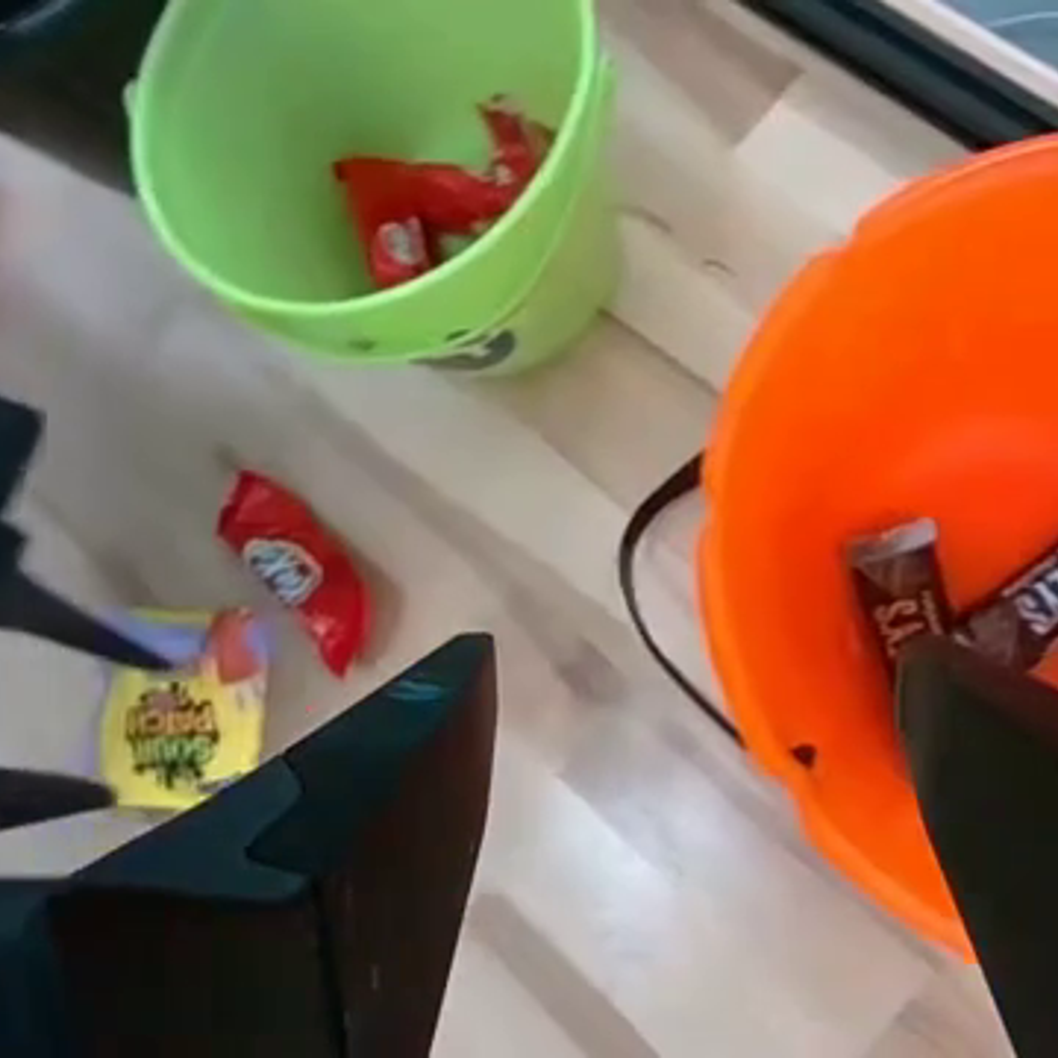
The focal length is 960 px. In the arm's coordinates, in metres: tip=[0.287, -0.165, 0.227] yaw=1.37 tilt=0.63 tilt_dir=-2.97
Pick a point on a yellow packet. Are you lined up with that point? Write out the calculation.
Yellow packet: pixel (180, 724)
Spot straight below the gripper: (821, 717)
Offset right in the picture ≈ -0.252 m
Offset up in the picture ≈ -0.001 m
Picture right, in the arm's axes = (cos(yaw), sin(yaw)) = (cos(1.37), sin(1.37)) = (0.199, 0.980)
Picture up, in the arm's axes = (-sin(yaw), cos(yaw)) = (-0.980, 0.199)
Move = offset right × picture right + offset up × picture up = -0.252 × (0.199, 0.980) + (-0.001) × (-0.980, 0.199) = (-0.049, -0.247) m
Goal = tip + move = (0.287, -0.165) + (-0.049, -0.247) = (0.238, -0.412) m
Distance to move = √((-0.049)² + (-0.247)²) = 0.252 m
Lined up (within 0.02 m)? 0.252 ≥ 0.02, so no
